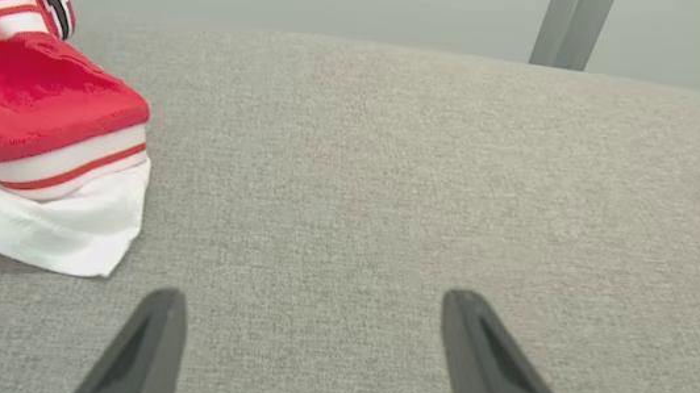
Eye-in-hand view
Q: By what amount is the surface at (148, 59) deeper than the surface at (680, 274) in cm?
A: 9.8 cm
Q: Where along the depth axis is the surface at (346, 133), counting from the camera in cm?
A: 34.1 cm
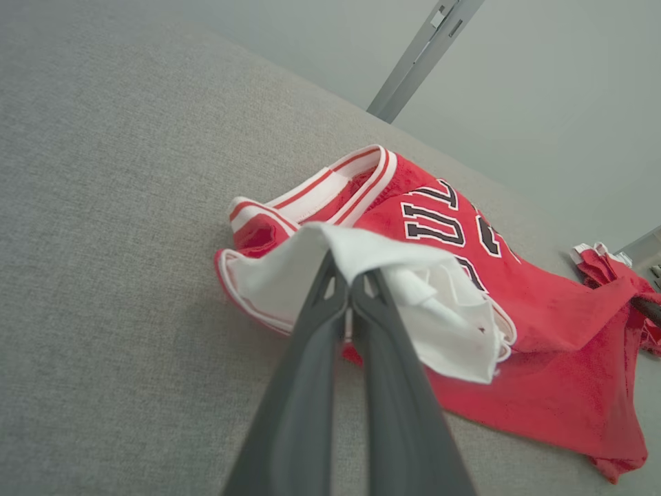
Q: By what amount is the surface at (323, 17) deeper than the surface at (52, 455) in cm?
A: 48.9 cm
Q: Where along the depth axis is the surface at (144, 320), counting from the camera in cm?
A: 16.8 cm
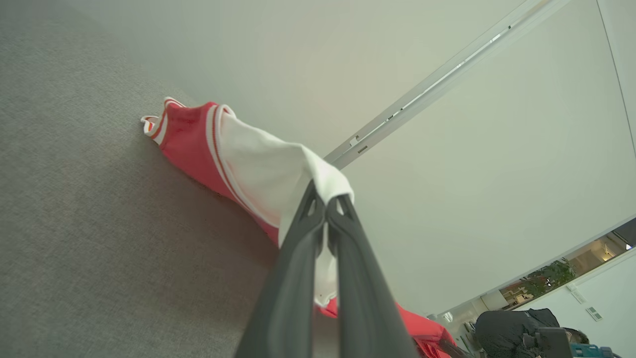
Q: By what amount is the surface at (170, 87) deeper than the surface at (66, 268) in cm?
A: 21.4 cm
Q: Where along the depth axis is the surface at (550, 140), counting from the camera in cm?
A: 77.6 cm
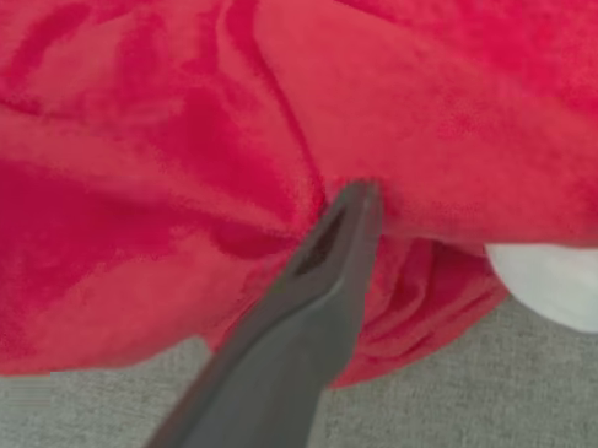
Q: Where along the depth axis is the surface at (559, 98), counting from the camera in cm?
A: 9.7 cm
